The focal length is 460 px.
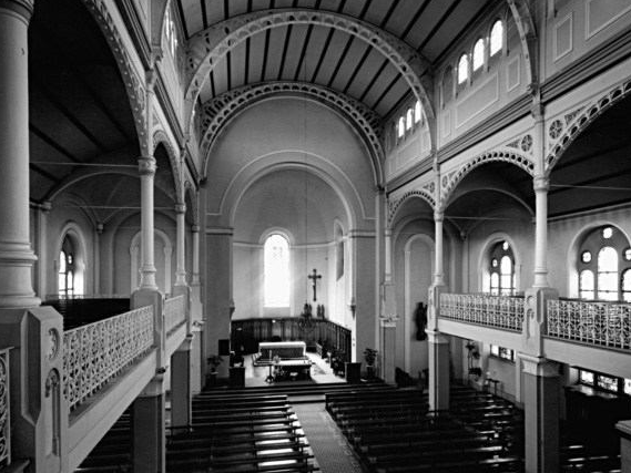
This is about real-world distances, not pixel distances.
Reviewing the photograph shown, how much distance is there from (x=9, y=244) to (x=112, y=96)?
755 cm

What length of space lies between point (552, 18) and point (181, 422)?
14831 millimetres

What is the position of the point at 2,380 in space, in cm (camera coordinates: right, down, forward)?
(-216, 99, 311)

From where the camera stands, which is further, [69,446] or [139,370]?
[139,370]

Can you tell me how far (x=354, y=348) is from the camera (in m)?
21.4

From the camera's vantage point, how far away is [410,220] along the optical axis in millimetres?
22370

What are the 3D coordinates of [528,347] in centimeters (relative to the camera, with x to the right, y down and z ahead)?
(507, 264, 1082)

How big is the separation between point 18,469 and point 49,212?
13539 millimetres

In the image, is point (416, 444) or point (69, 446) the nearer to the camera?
point (69, 446)

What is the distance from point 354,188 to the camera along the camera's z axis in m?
21.9

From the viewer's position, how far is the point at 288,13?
1448 cm

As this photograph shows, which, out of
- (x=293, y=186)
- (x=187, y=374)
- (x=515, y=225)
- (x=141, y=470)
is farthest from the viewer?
(x=293, y=186)

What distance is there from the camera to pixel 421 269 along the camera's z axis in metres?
22.9

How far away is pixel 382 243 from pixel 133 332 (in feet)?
52.5

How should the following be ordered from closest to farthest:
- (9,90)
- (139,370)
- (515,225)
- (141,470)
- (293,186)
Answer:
(9,90) < (139,370) < (141,470) < (515,225) < (293,186)

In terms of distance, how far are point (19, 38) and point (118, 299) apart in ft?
47.7

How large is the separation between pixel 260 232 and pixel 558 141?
18.1 metres

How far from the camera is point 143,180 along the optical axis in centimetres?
856

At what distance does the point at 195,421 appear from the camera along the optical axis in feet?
47.8

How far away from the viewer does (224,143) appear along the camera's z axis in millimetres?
21082

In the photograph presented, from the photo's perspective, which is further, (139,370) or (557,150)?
(557,150)

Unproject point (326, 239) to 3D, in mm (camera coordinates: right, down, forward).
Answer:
(631, 194, 25942)

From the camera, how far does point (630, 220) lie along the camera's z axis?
14044 mm
